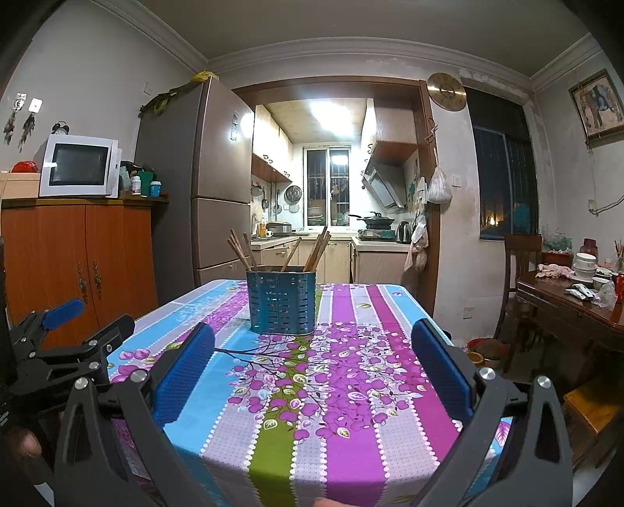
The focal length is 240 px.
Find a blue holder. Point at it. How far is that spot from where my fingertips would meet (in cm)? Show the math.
Where the fingertips would meet: pixel (315, 324), depth ≈ 12.9 cm
Blue holder: pixel (282, 303), depth ≈ 49.2 cm
Ahead = object depth - fingertip depth = 49.2 - 12.9 = 36.3 cm
Right of the fingertips ≈ -6.4 cm
Down from the fingertips ≈ 5.8 cm
Distance = √(ahead² + right² + down²) = √(36.3² + (-6.4)² + 5.8²) = 37.3 cm
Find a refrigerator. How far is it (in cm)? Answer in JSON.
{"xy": [195, 146], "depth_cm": 100.0}
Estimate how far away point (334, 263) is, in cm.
341.1
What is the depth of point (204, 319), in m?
0.56
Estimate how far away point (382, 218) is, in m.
2.41
